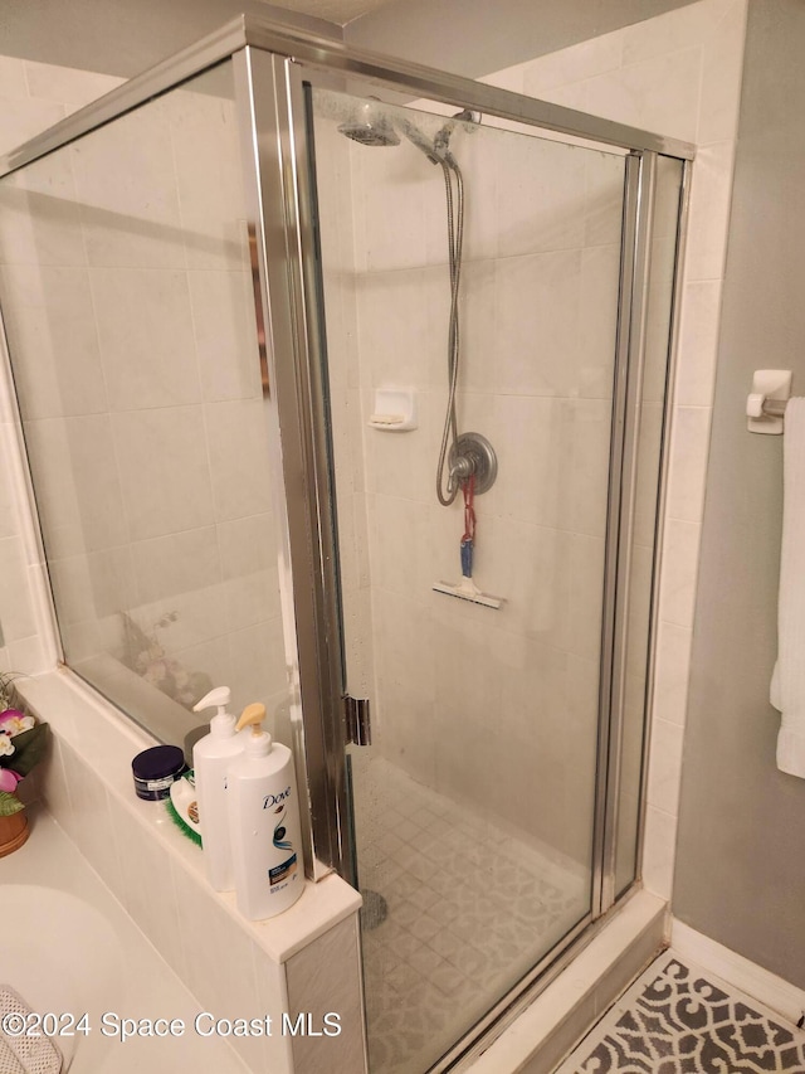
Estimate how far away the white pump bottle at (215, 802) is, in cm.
90.7
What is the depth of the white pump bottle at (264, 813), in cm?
86.7
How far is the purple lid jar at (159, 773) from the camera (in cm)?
112.2
